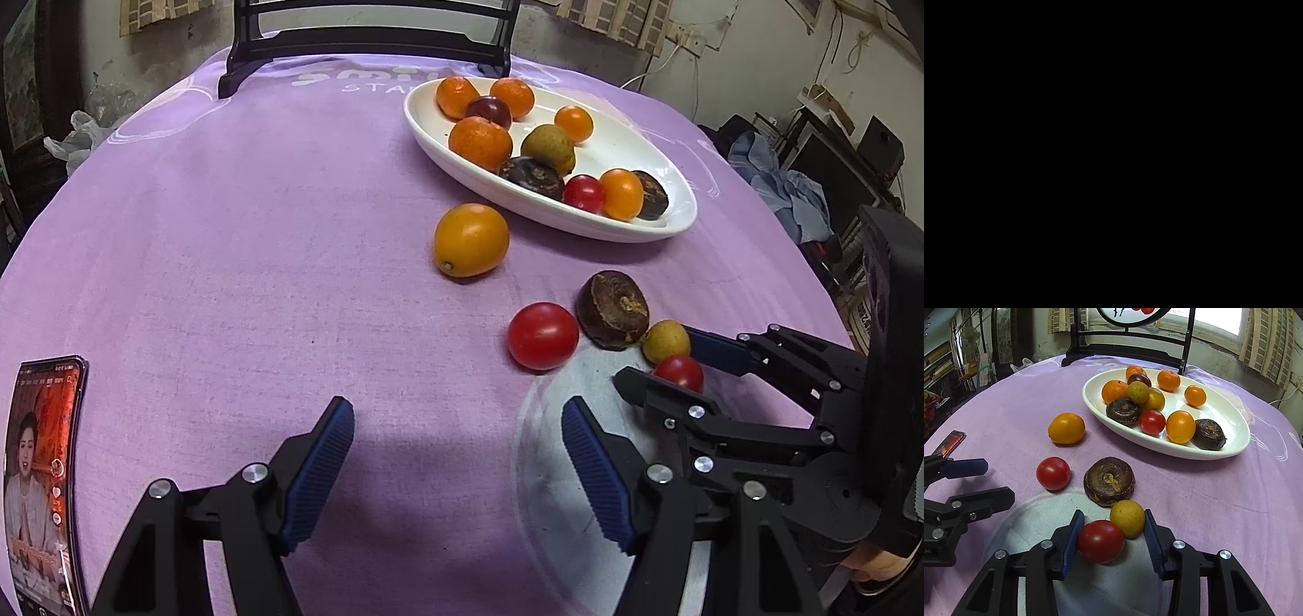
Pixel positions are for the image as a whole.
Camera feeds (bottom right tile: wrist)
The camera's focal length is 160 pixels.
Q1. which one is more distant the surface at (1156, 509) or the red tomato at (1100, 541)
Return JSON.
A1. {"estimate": "surface at (1156, 509)"}

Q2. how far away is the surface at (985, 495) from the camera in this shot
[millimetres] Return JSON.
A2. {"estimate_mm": 83}

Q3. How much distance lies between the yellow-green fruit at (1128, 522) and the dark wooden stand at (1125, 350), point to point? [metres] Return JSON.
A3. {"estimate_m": 0.472}

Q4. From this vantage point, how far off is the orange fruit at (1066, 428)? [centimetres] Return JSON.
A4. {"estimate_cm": 16.3}

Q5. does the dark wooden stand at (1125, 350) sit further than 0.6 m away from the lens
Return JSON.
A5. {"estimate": false}

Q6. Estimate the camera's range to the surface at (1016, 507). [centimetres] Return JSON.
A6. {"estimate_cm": 12.7}

